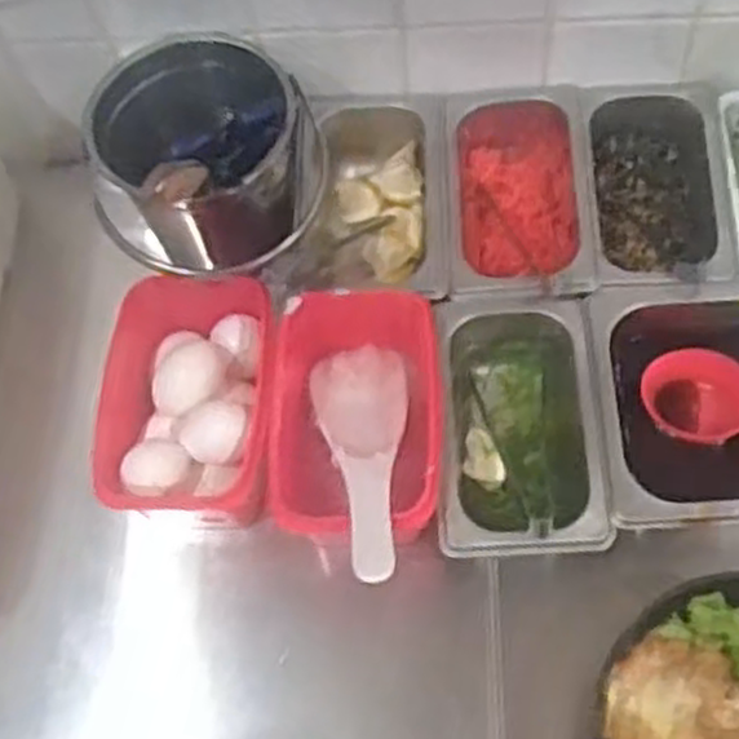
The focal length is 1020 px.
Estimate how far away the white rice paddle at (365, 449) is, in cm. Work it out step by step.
Edge pixels: (355, 347), (377, 583)
Physical size ~ 14.7 cm
Size in the image = sqrt((377 - 355)**2 + (583 - 347)**2) = 237 px
Distance = focal length * physical size / size in the image = 1020 * 14.7 / 237 = 63.3 cm
